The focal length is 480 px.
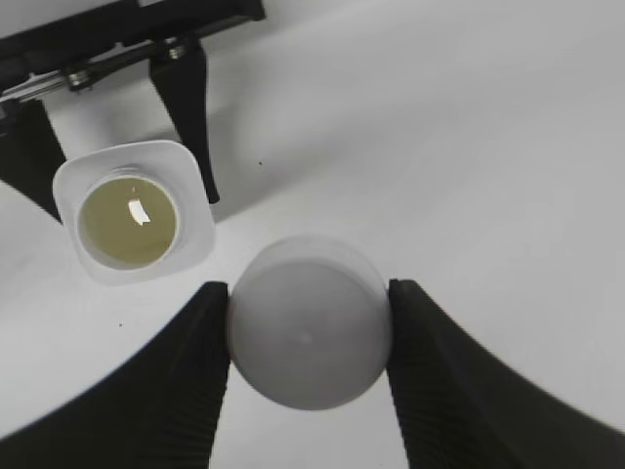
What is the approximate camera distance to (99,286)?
28.7 centimetres

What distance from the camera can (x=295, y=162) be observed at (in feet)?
0.98

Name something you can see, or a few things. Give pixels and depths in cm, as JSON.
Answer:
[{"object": "cap", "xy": [310, 335], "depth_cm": 10.1}, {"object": "open bottle", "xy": [132, 209], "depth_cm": 16.6}]

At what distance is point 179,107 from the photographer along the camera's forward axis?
19.1 centimetres

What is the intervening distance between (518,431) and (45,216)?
0.28 meters

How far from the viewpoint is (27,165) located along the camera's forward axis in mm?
182

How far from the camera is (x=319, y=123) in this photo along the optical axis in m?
0.30

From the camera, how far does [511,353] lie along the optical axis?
34.6 centimetres

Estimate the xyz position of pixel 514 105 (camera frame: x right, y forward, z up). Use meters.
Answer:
(0.134, 0.323, 0.075)

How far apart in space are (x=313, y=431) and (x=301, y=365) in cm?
24.9

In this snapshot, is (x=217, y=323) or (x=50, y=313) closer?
(x=217, y=323)

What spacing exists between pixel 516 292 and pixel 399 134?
14.2 centimetres

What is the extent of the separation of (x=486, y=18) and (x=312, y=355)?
0.935ft

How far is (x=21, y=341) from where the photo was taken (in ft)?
0.93

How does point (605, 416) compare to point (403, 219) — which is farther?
point (605, 416)

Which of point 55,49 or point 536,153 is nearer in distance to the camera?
point 55,49

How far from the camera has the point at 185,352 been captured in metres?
0.09

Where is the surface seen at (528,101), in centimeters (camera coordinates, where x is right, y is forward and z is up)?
(14.4, 32.4, 7.8)
